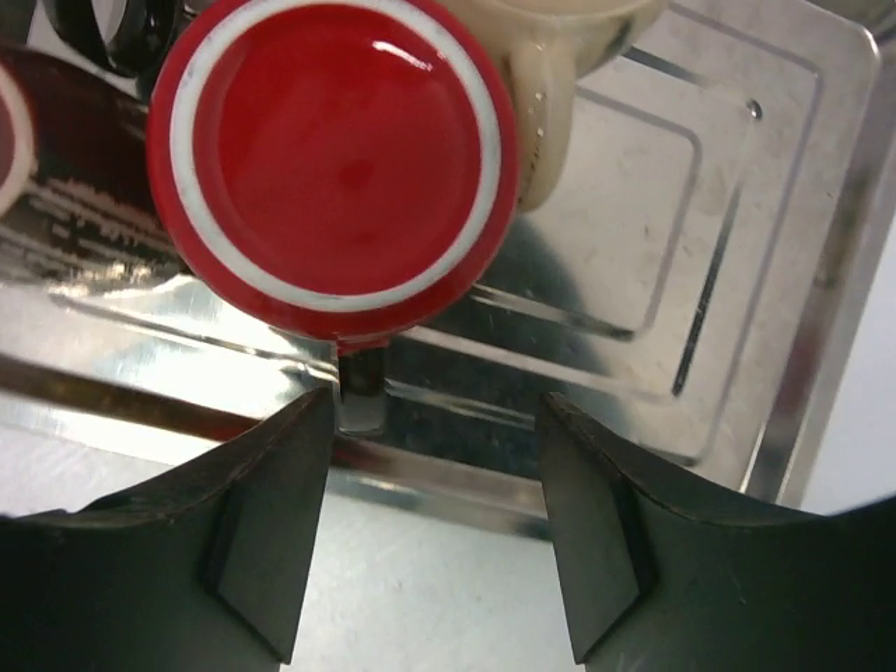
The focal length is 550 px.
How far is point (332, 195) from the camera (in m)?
0.120
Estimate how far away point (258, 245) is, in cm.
11.8
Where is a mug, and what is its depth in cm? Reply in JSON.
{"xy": [331, 147], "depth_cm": 11.9}
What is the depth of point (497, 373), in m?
0.215
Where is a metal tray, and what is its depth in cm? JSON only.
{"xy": [682, 293], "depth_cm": 22.6}
